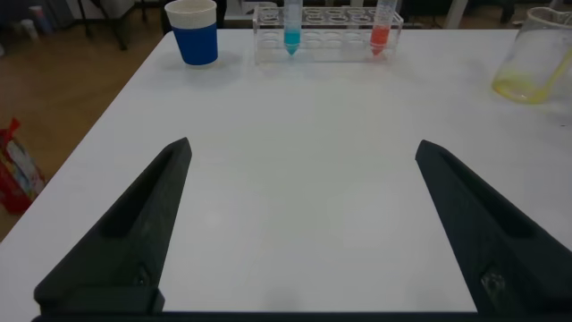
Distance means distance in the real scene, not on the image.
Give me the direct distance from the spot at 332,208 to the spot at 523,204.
Approximately 190 mm.

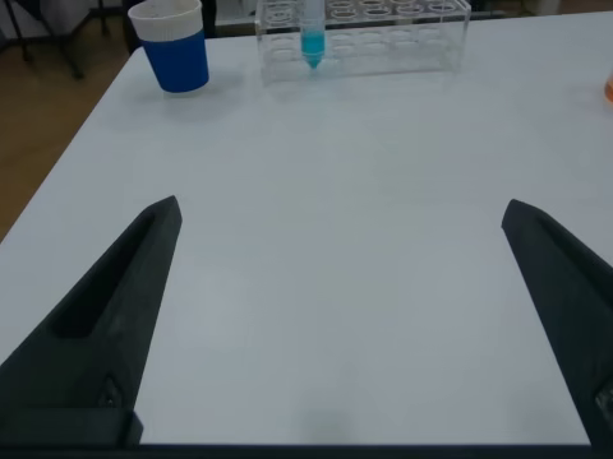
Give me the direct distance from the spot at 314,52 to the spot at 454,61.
Approximately 175 mm.

